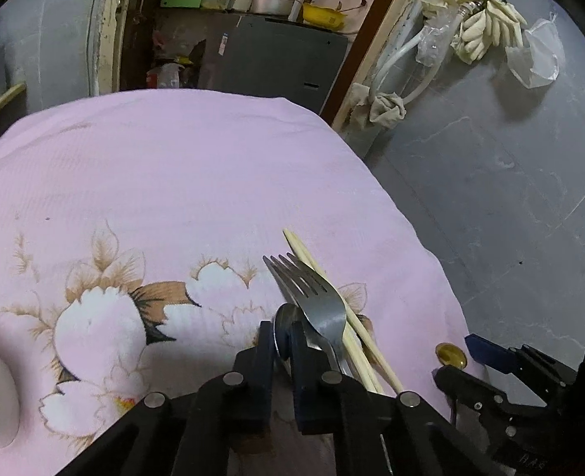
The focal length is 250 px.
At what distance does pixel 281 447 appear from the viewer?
0.267ft

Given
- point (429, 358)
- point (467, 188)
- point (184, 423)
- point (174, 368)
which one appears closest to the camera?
point (184, 423)

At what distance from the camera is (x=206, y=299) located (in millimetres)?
119

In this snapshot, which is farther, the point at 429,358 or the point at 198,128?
the point at 198,128

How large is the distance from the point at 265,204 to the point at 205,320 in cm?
9.6

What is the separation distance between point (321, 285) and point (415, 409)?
0.285 ft

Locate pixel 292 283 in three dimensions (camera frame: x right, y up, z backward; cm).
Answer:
(0.0, -2.5, -13.7)

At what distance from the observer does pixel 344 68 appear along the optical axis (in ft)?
2.288

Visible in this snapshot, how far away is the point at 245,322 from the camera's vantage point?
4.73 inches

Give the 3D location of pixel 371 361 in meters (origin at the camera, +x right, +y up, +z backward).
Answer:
(0.047, -0.070, -0.130)

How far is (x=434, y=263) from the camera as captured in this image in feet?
0.713

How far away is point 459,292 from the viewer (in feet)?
1.841

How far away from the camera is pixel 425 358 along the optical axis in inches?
5.60

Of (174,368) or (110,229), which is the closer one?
(174,368)

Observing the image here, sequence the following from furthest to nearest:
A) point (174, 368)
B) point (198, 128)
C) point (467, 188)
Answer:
point (467, 188), point (198, 128), point (174, 368)

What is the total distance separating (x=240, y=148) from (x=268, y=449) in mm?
221

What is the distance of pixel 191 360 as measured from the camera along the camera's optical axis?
0.320 feet

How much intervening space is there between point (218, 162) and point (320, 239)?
0.101m

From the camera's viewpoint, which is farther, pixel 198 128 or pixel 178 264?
pixel 198 128

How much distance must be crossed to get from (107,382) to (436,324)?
21.4 centimetres

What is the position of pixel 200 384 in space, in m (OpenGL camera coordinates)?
(-0.040, -0.063, -0.092)

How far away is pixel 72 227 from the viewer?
111mm

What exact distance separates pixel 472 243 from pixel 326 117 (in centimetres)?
61.9
